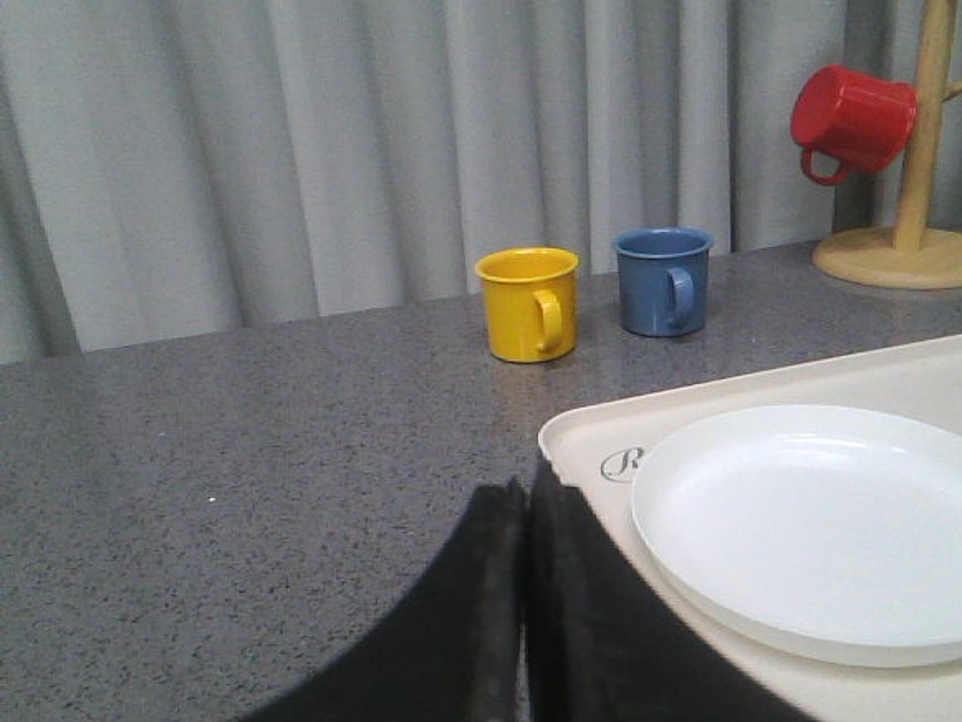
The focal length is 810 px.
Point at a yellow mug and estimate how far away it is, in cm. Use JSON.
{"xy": [527, 280], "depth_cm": 57.6}
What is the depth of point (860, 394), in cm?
51.9
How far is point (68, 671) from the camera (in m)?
0.347
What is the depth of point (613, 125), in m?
0.741
